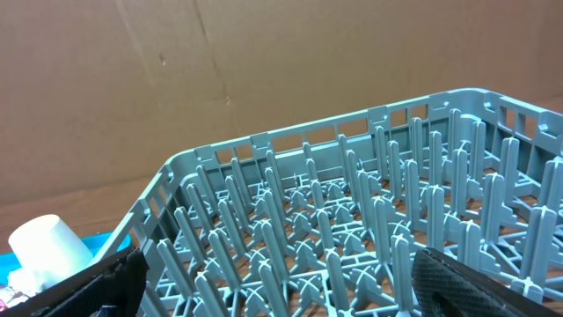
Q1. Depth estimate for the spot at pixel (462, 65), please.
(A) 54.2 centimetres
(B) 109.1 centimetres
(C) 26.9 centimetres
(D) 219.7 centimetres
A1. (A) 54.2 centimetres

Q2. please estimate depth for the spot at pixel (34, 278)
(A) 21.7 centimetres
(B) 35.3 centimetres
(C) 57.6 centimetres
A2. (B) 35.3 centimetres

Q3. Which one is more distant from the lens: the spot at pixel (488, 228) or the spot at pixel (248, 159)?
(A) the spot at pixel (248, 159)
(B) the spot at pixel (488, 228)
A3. (A) the spot at pixel (248, 159)

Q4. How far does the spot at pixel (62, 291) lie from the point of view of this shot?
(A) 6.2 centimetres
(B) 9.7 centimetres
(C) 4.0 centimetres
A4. (A) 6.2 centimetres

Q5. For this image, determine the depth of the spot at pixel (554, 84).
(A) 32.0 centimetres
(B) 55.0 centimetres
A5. (B) 55.0 centimetres

